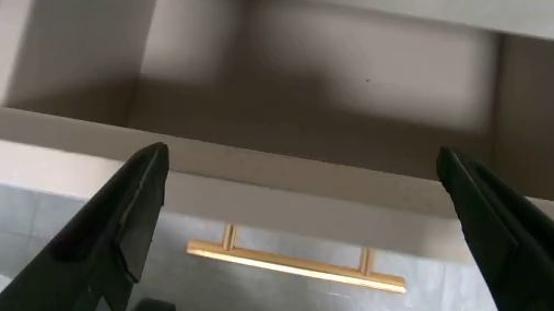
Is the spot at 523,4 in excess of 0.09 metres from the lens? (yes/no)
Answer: Yes
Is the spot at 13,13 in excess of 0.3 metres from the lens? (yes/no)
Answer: No
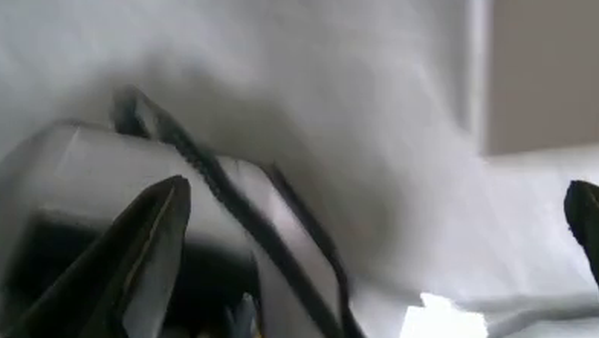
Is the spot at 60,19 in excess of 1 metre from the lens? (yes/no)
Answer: No
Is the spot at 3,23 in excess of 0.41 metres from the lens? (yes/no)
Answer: Yes
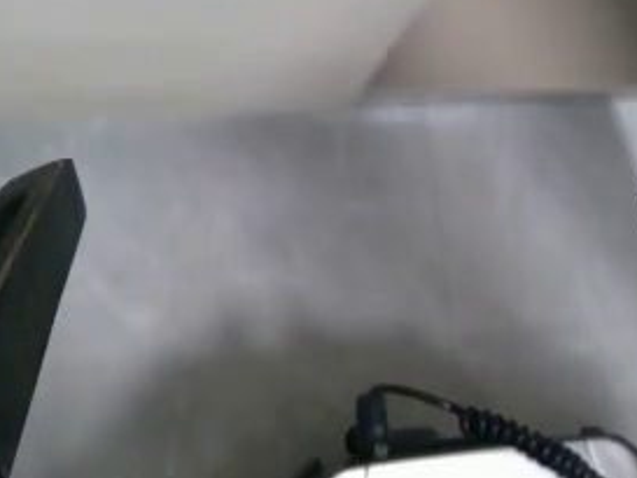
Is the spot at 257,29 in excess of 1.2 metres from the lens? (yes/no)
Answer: No
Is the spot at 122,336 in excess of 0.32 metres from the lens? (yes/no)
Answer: Yes
